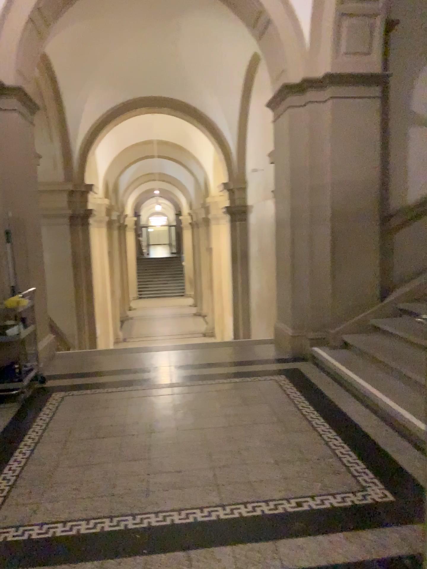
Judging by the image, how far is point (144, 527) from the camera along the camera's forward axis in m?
2.35

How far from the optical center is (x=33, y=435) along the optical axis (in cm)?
347

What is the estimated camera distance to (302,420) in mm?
3604

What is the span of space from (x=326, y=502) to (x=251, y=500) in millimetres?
402

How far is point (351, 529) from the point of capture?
2.29 metres

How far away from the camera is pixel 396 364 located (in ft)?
13.5

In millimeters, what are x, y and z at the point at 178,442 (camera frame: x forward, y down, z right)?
(3283, 1117, -255)

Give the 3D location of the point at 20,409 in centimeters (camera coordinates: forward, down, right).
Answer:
(400, 108, -166)

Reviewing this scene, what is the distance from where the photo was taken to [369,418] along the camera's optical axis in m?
3.61

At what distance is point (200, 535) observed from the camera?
7.41ft

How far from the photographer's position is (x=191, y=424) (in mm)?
3580

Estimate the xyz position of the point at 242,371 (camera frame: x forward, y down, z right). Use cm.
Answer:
(490, 92, 29)

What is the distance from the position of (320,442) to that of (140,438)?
4.17 ft

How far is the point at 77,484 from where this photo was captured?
2.77 metres

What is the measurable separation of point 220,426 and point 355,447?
0.98 m
